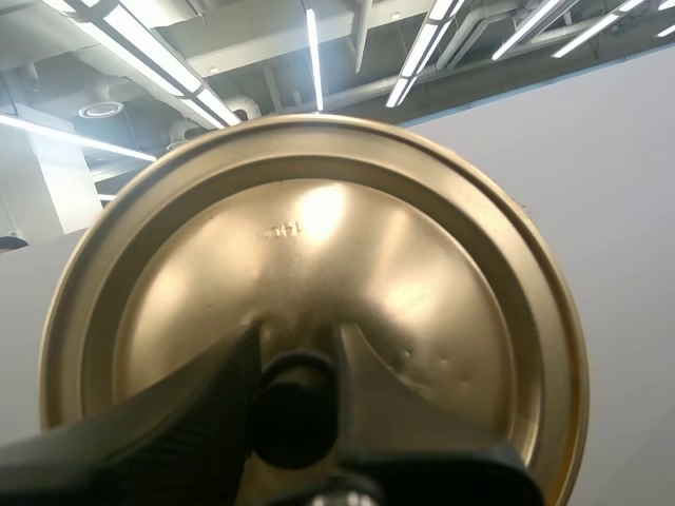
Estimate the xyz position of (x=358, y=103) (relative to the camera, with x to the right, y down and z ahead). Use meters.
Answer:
(0.159, -1.810, 5.000)

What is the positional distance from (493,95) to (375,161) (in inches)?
219.64

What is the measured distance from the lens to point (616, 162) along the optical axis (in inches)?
18.81

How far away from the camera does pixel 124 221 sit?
0.14m

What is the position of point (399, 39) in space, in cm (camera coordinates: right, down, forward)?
(63.4, -249.1, 477.4)

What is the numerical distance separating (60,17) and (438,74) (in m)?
4.10

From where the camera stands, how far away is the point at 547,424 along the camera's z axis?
139 mm

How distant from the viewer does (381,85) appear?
4.88 metres

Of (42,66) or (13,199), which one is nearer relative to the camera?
(42,66)

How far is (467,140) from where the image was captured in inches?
18.89

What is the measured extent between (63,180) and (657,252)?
4.19 m

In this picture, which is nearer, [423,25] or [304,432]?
[304,432]

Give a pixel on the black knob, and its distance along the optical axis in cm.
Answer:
[296,412], 11.4 cm

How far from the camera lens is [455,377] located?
14.1cm

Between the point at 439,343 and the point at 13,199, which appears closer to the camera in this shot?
the point at 439,343

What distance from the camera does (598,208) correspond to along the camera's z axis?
0.48 metres

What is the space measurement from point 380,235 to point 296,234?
29 millimetres

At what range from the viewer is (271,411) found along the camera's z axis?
0.11 meters
